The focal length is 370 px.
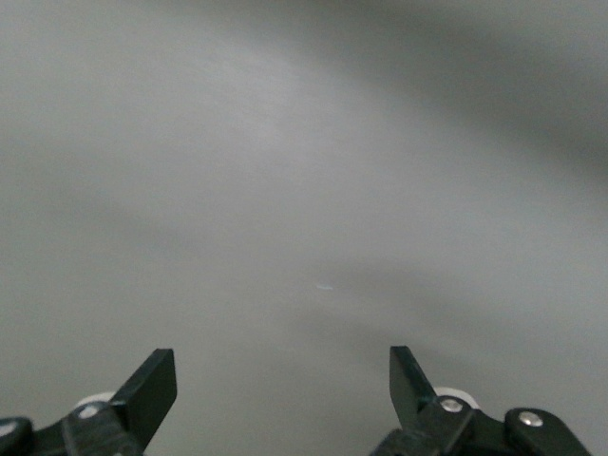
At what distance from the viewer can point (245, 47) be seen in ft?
1.412

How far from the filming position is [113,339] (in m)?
0.509

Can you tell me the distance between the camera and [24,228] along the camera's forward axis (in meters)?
0.500

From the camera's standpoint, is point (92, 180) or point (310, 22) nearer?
point (310, 22)

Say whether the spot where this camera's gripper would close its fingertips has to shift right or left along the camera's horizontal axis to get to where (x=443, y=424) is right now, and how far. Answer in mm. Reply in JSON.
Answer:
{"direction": "right", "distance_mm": 47}

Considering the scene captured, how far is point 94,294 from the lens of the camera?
19.77 inches

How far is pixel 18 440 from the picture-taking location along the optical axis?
9.4 cm

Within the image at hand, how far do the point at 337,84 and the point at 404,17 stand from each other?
0.330 feet

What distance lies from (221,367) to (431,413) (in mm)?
441

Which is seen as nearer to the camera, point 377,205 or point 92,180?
point 377,205

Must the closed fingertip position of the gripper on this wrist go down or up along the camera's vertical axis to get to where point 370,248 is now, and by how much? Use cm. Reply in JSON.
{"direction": "up", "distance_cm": 4.2}

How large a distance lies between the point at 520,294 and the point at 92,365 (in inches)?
22.73

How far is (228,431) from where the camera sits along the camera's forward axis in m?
0.510

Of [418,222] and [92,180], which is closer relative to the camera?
[418,222]

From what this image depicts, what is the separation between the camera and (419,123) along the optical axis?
421 mm

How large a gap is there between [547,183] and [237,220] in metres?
0.365

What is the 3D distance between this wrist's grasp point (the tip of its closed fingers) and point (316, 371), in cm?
34.0

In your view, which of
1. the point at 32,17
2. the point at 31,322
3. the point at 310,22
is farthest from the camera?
the point at 31,322

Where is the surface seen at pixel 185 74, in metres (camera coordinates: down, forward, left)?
(-0.191, 0.443, 0.147)

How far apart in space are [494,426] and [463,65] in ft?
1.330

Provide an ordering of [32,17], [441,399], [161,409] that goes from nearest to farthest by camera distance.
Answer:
[441,399] < [161,409] < [32,17]

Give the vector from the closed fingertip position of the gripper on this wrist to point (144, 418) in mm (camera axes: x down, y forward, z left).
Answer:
(0, -42, 44)

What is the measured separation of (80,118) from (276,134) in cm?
25.7

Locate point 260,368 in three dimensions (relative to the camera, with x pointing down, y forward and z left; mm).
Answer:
(181, 489, 62)

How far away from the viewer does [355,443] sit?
490 mm

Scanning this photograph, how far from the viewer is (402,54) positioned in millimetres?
412

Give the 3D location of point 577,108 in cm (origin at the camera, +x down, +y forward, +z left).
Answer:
(-13.5, 40.0, -29.6)
